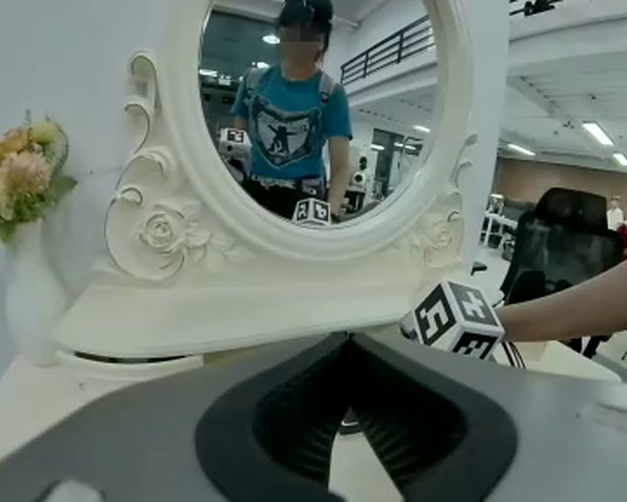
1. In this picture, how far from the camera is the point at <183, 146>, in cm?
31.0
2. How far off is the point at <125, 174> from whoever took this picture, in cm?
30.8
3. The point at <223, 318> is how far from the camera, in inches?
13.5
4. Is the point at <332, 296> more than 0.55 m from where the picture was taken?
No.
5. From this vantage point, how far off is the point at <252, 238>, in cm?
38.4
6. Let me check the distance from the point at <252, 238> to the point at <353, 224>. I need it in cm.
17.9
